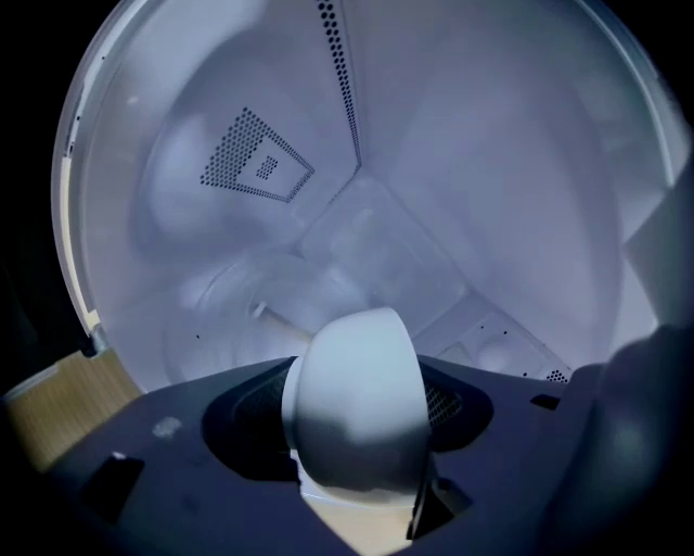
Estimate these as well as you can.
The point at (487, 343) is at a depth of sixteen centimetres.
The difference in camera distance, the point at (336, 219) minus the point at (292, 150), is thirteen centimetres.
Measured from the camera, the point at (357, 240) is twenty-five centimetres away.
